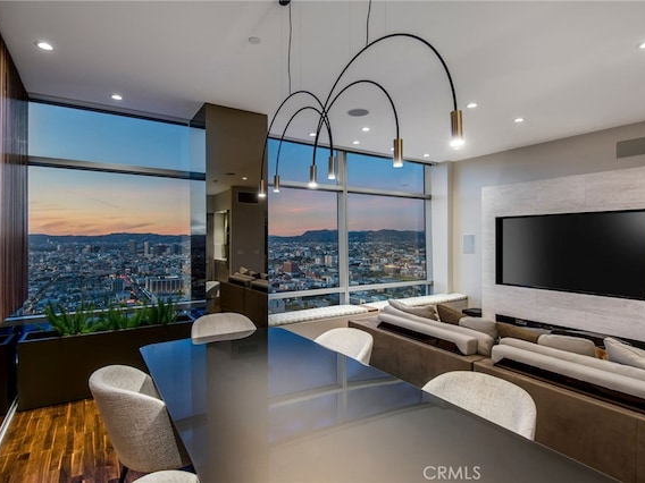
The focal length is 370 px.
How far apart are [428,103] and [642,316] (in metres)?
3.71

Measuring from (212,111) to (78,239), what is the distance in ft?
6.59

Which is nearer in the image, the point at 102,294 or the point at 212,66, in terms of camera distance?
the point at 212,66

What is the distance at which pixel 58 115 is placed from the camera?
3838 millimetres

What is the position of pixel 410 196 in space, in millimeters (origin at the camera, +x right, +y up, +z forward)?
(1639, 839, 7003)

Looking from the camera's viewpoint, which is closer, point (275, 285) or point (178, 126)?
point (178, 126)

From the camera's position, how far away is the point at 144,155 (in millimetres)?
4290

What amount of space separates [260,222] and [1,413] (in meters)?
2.80

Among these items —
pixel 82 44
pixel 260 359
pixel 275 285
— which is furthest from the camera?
pixel 275 285

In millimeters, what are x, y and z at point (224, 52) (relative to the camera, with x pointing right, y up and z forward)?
(-760, 1458, 2845)

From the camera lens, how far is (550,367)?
7.30ft

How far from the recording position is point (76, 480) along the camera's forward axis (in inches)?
89.8

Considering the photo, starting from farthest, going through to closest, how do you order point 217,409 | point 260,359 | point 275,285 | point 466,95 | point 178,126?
point 275,285 → point 178,126 → point 466,95 → point 260,359 → point 217,409

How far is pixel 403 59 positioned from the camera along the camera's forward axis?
301cm

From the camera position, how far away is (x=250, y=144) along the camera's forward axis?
4162mm

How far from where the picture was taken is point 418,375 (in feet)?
9.90

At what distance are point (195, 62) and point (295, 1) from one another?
1129 mm

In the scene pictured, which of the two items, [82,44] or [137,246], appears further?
[137,246]

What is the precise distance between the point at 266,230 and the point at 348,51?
82.1 inches

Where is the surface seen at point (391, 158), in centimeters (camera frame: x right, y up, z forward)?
(120, 147, 658)

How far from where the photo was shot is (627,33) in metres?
2.72

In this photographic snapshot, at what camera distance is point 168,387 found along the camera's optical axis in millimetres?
1754

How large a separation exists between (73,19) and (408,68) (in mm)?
2486
